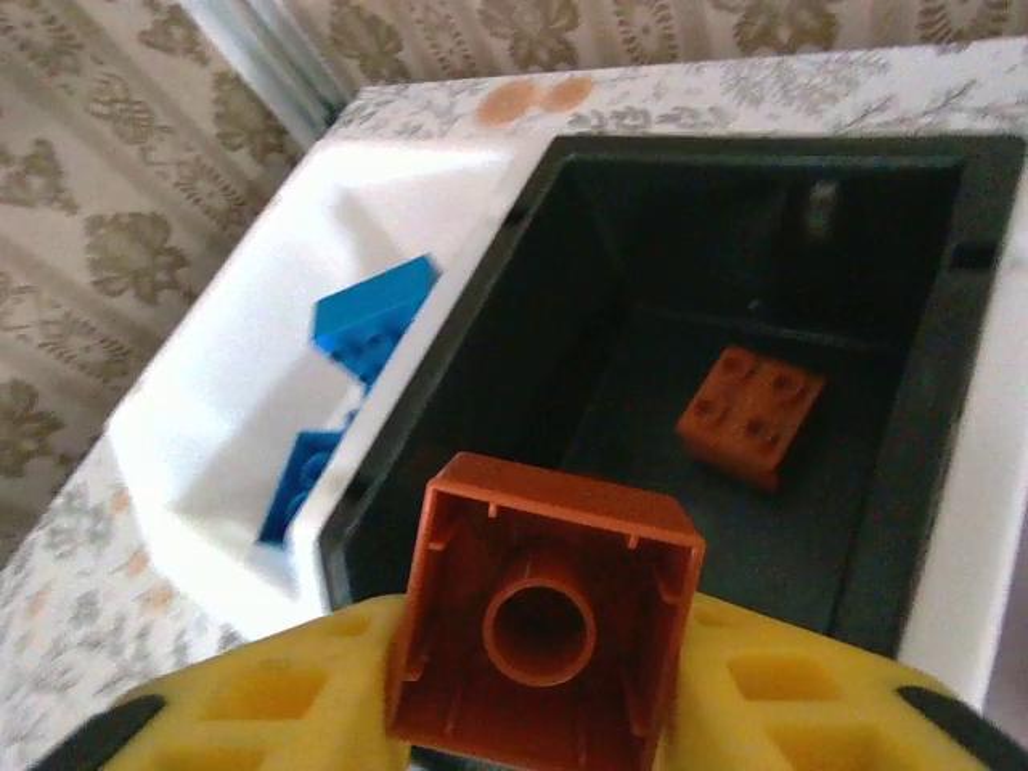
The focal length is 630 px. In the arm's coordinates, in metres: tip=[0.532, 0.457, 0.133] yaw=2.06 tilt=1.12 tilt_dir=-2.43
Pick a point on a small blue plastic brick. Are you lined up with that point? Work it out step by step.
Small blue plastic brick: pixel (312, 450)
Where the gripper would land if lowered vertically: (526, 624)
Error right in the picture ≈ -0.125 m
Error up in the picture ≈ 0.103 m
Picture right, in the arm's axes = (cos(yaw), sin(yaw)) = (cos(2.06), sin(2.06)) = (-0.470, 0.883)
Picture up, in the arm's axes = (-sin(yaw), cos(yaw)) = (-0.883, -0.470)
Move = error right × picture right + error up × picture up = -0.125 × (-0.470, 0.883) + 0.103 × (-0.883, -0.470) = (-0.032, -0.159) m
Goal = tip + move = (0.532, 0.457) + (-0.032, -0.159) = (0.500, 0.298) m
Distance to move = √((-0.032)² + (-0.159)²) = 0.162 m
Lined up (within 0.02 m)? 0.162 ≥ 0.02, so no
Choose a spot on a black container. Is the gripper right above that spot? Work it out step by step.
Black container: pixel (837, 257)
Where the gripper would land if lowered vertically: (526, 624)
Error right in the picture ≈ 0.072 m
Error up in the picture ≈ 0.103 m
Picture right, in the arm's axes = (cos(yaw), sin(yaw)) = (cos(2.06), sin(2.06)) = (-0.470, 0.883)
Picture up, in the arm's axes = (-sin(yaw), cos(yaw)) = (-0.883, -0.470)
Move = error right × picture right + error up × picture up = 0.072 × (-0.470, 0.883) + 0.103 × (-0.883, -0.470) = (-0.125, 0.015) m
Goal = tip + move = (0.532, 0.457) + (-0.125, 0.015) = (0.407, 0.472) m
Distance to move = √((-0.125)² + 0.015²) = 0.126 m
Lined up (within 0.02 m)? 0.126 ≥ 0.02, so no
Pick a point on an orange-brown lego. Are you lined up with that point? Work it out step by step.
Orange-brown lego: pixel (741, 424)
Where the gripper would land if lowered vertically: (526, 624)
Error right in the picture ≈ 0.034 m
Error up in the picture ≈ 0.071 m
Picture right, in the arm's axes = (cos(yaw), sin(yaw)) = (cos(2.06), sin(2.06)) = (-0.470, 0.883)
Picture up, in the arm's axes = (-sin(yaw), cos(yaw)) = (-0.883, -0.470)
Move = error right × picture right + error up × picture up = 0.034 × (-0.470, 0.883) + 0.071 × (-0.883, -0.470) = (-0.079, -0.003) m
Goal = tip + move = (0.532, 0.457) + (-0.079, -0.003) = (0.453, 0.454) m
Distance to move = √((-0.079)² + (-0.003)²) = 0.079 m
Lined up (within 0.02 m)? 0.079 ≥ 0.02, so no
